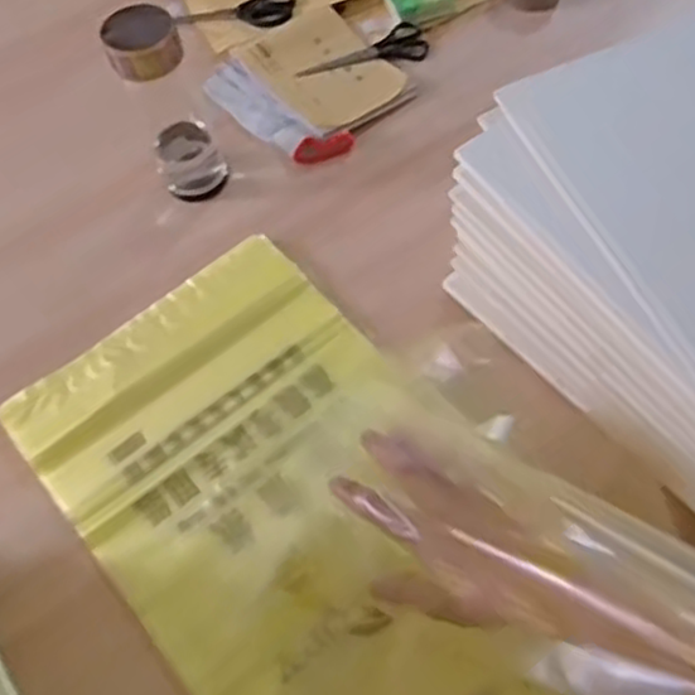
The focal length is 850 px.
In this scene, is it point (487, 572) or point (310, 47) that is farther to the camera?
point (310, 47)

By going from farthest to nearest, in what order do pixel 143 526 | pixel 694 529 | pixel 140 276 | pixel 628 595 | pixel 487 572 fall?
pixel 140 276 > pixel 143 526 > pixel 694 529 > pixel 487 572 > pixel 628 595

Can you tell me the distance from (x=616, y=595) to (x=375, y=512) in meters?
0.186

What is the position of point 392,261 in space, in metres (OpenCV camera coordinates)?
(0.052, -0.093, 0.922)

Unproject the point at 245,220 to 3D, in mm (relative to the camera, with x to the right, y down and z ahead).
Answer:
(-104, -134, 904)

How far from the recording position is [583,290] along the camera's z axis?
61.8 cm

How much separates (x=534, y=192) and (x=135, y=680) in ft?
1.567

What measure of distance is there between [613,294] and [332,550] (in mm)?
280

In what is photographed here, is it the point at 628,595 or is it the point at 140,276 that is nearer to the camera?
the point at 628,595

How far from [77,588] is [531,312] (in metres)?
0.430

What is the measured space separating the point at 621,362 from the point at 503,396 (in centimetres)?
13.0

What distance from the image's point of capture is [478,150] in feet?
2.196

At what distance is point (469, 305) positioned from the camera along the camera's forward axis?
0.782 metres

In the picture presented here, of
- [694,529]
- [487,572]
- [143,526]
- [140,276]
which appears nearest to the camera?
[487,572]

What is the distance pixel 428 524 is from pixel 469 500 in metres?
0.032

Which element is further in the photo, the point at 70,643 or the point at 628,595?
the point at 70,643

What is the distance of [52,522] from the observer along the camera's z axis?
2.466 ft

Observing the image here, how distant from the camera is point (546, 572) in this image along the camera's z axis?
0.489 meters

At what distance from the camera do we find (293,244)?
91.5 cm

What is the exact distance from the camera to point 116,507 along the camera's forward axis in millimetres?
726

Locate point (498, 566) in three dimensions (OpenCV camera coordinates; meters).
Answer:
(0.093, 0.134, 0.512)

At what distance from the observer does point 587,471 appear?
2.256ft

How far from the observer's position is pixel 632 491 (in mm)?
670
